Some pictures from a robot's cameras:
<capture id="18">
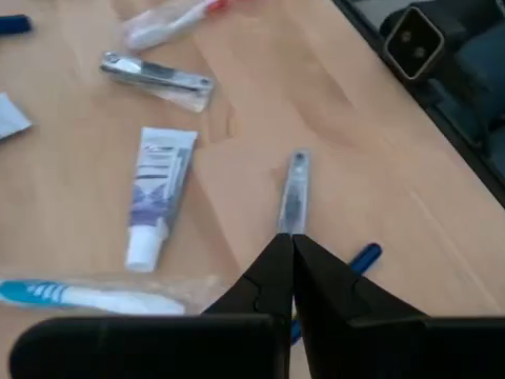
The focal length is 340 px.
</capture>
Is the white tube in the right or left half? left
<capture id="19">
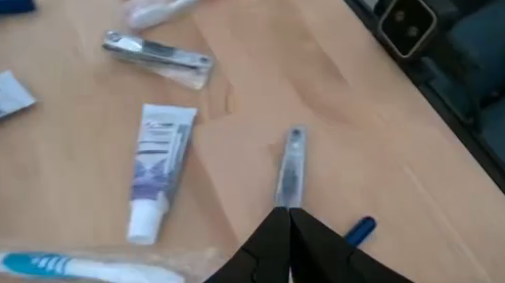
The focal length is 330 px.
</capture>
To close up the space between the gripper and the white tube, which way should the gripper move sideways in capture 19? left
